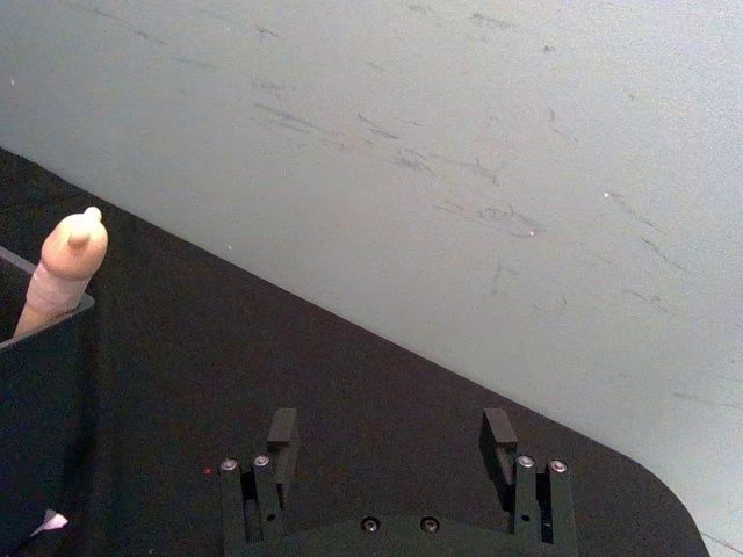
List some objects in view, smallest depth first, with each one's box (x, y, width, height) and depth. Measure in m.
beige rubber doll: [14, 207, 94, 130], 0.141 m
black plastic bin: [0, 247, 94, 308], 0.156 m

